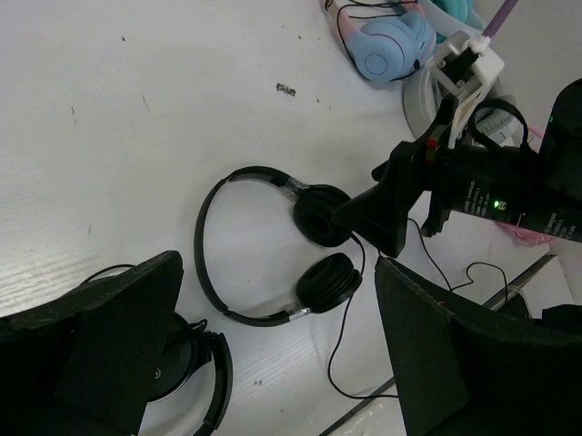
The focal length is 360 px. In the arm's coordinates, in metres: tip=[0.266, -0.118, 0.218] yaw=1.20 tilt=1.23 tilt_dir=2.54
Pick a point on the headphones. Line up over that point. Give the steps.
Headphones: at (201, 247)
Where the gripper would land: (161, 293)
Offset right in the image ≈ 0.031 m
Offset up in the image ≈ 0.043 m
Image right, in the arm's axes = (cos(yaw), sin(yaw)) = (cos(1.20), sin(1.20)) = (0.362, 0.932)
Image up, in the arm's axes = (-sin(yaw), cos(yaw)) = (-0.932, 0.362)
Move = offset right × image right + offset up × image up = 0.031 × (0.362, 0.932) + 0.043 × (-0.932, 0.362) = (-0.029, 0.044) m
Goal = tip + move = (0.266, -0.118) + (-0.029, 0.044) = (0.237, -0.074) m
Distance to move = √((-0.029)² + 0.044²) = 0.053 m
Already lined up (within 0.02 m)? 0.053 ≥ 0.02, so no
